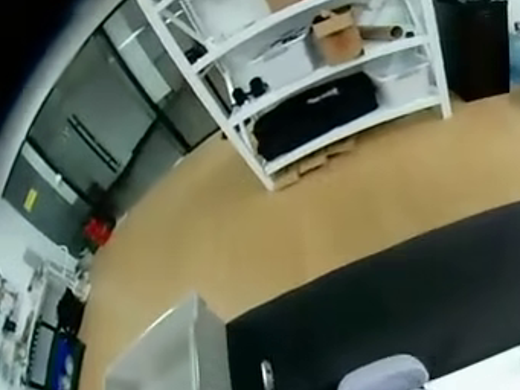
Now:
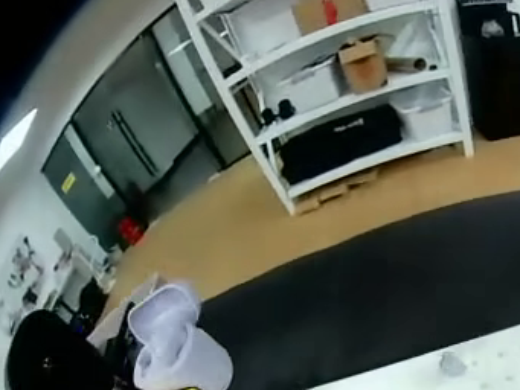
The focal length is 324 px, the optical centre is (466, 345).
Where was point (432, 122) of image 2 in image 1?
[409, 88]
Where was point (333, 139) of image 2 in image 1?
[307, 112]
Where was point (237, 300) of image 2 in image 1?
[295, 309]
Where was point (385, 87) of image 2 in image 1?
[361, 57]
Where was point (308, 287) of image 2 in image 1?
[378, 293]
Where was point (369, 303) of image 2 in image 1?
[447, 308]
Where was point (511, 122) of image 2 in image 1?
[487, 83]
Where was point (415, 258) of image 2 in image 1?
[478, 264]
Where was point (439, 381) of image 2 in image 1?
out of view
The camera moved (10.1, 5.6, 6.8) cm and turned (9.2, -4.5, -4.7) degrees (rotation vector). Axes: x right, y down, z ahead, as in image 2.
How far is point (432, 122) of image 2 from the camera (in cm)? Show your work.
In image 1: (409, 88)
Lens distortion: too large to triangulate
Depth by eye ≈ 148.6 cm
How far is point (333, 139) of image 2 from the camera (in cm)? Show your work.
In image 1: (307, 112)
Lens distortion: too large to triangulate
Depth by eye ≈ 146.1 cm
